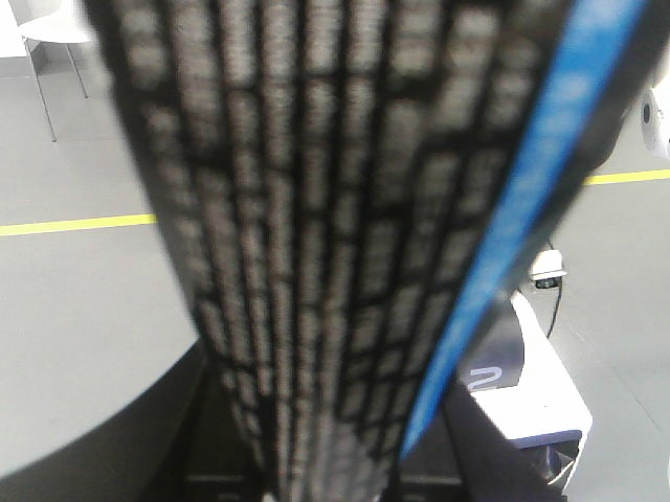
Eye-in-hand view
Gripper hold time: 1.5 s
Input: How much distance separates the camera from point 544,437 in feet?
Output: 2.9
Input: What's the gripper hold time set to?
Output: The gripper hold time is 1.5 s.
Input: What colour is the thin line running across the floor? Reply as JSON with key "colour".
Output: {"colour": "yellow"}
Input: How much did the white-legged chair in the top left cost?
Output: Can't tell from the photo.
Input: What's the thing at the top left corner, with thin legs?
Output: A white chair
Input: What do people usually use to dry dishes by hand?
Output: A tea towel
